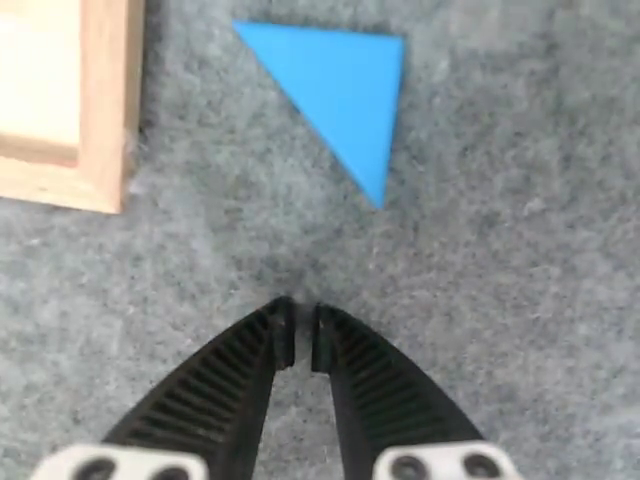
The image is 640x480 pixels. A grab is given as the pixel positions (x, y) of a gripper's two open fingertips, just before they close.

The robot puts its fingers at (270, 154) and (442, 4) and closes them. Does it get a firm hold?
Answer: Yes

